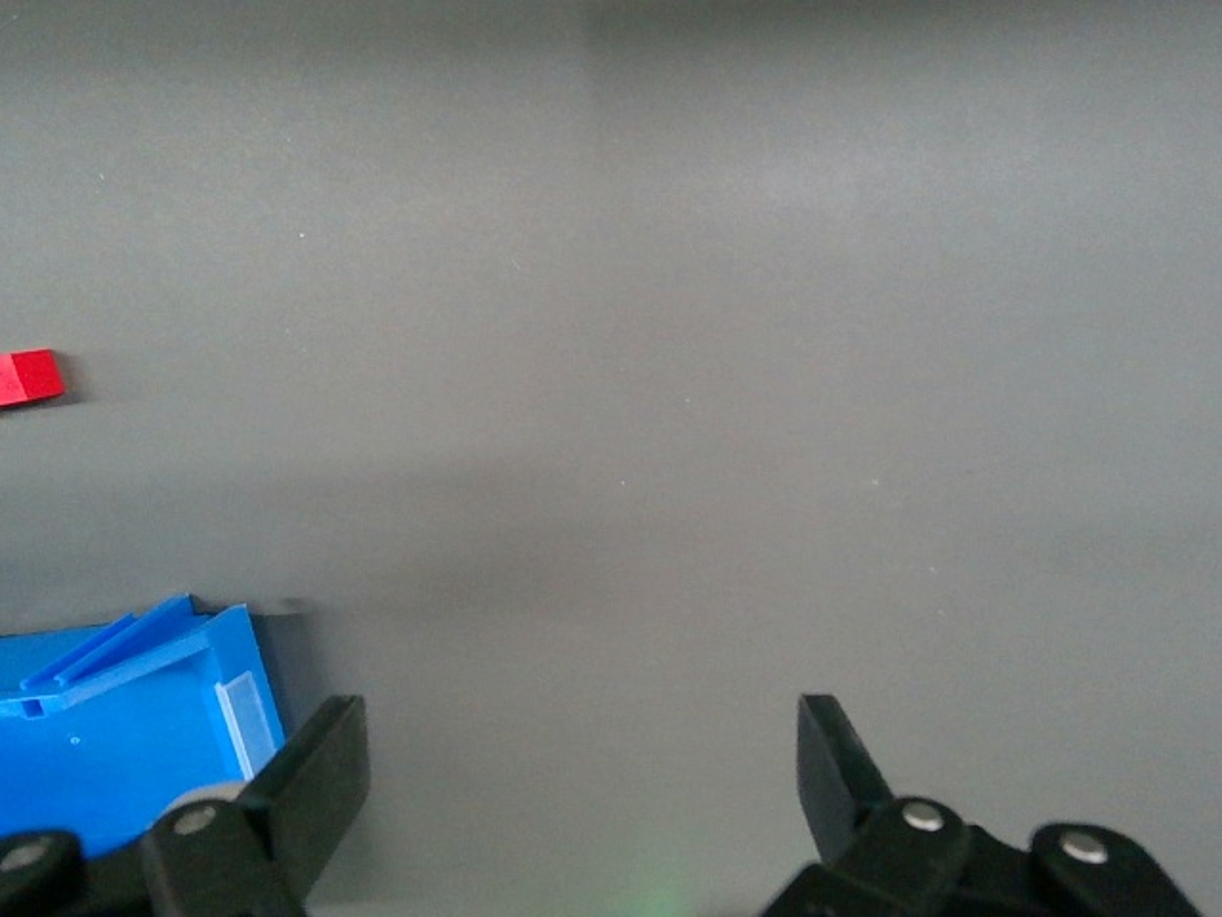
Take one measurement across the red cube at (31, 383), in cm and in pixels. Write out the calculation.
Real size ≈ 3.8 cm
Opposite edges: (28, 350), (33, 401)
Size in pixels = √((33 - 28)² + (401 - 350)²) = 51 px
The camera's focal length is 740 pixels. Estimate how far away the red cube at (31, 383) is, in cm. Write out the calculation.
Depth = focal length · real size / size in pixels = 740 · 3.8 / 51 = 55.1 cm
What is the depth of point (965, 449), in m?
0.54
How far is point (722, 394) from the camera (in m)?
0.54
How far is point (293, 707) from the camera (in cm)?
62.6
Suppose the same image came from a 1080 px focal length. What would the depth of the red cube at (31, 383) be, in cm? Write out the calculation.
Depth = focal length · real size / size in pixels = 1080 · 3.8 / 51 = 80.5 cm
